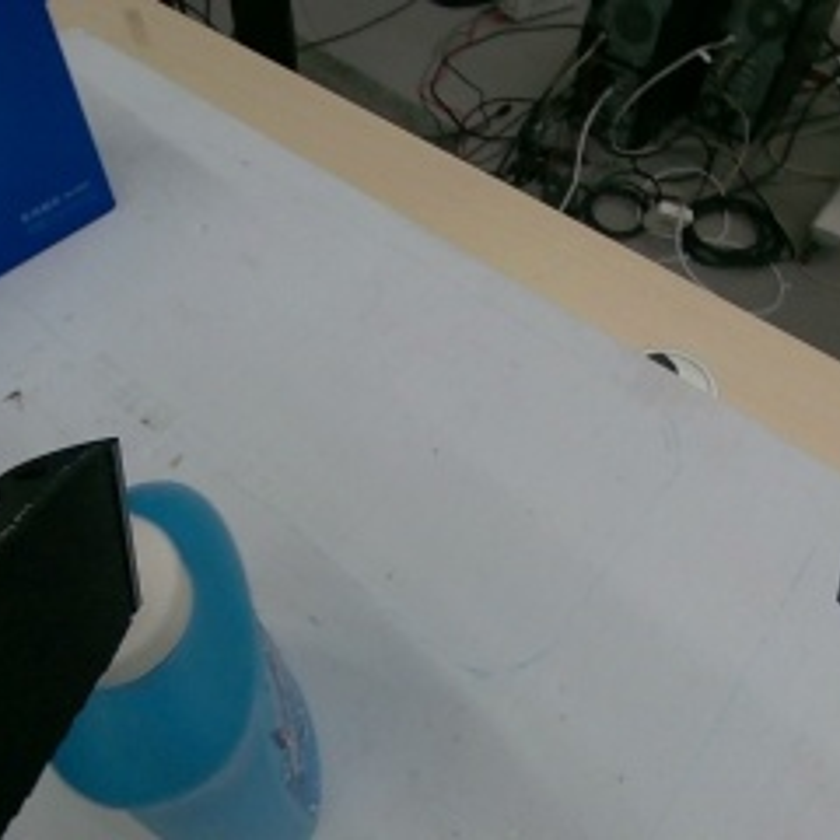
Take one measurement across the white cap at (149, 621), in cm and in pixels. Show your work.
Real size: about 2.8 cm
Edges: (139, 677), (166, 536)
Apparent size = sqrt((166 - 139)^2 + (677 - 536)^2) = 144 px
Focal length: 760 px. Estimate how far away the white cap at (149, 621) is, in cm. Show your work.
Depth = focal length * real size / apparent size = 760 * 2.8 / 144 = 14.8 cm
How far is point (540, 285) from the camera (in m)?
0.48
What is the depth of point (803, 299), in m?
1.48
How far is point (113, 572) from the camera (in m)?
0.09
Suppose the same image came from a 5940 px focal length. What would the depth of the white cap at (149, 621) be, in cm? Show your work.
Depth = focal length * real size / apparent size = 5940 * 2.8 / 144 = 115.5 cm
